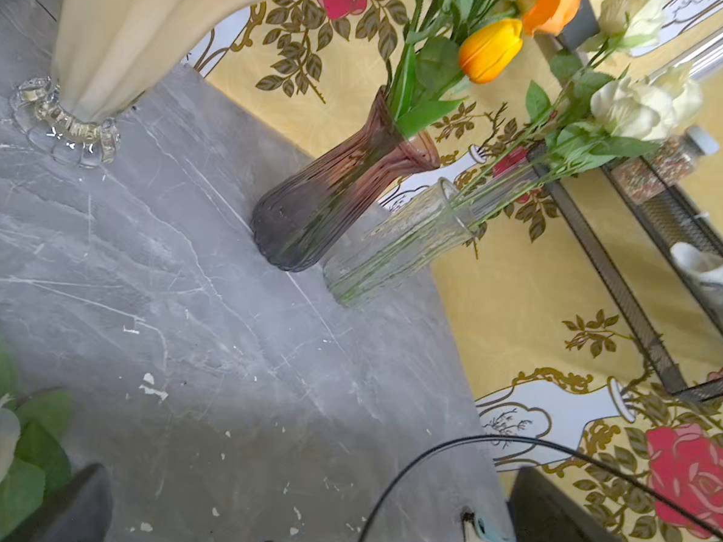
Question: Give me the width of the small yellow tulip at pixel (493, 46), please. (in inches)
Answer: 1.2

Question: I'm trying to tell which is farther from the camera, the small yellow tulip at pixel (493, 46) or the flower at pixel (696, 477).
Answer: flower

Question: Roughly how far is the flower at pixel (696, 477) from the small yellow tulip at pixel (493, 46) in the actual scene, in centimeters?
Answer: 63.5

